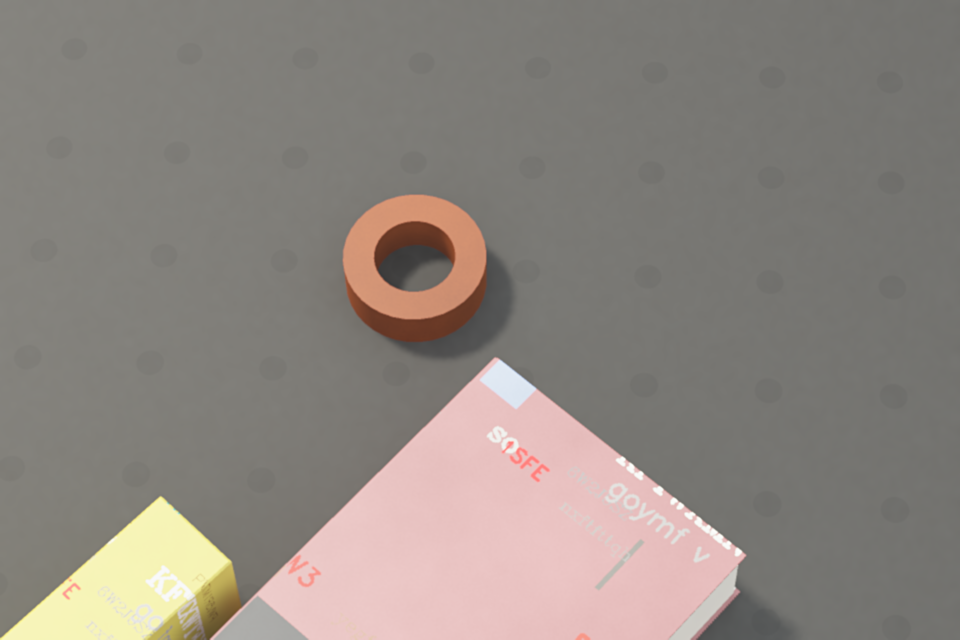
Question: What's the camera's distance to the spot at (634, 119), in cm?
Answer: Approximately 116.1 centimetres.

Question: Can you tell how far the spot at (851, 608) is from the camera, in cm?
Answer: The spot at (851, 608) sits about 105.8 centimetres away.

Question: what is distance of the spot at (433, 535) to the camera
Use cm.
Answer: Around 103.7 centimetres.

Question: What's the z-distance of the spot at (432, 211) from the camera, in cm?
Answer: Roughly 112.0 centimetres.

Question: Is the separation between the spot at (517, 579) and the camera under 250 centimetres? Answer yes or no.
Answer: Yes

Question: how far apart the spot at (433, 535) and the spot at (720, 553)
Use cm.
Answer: The distance is about 10.4 centimetres.

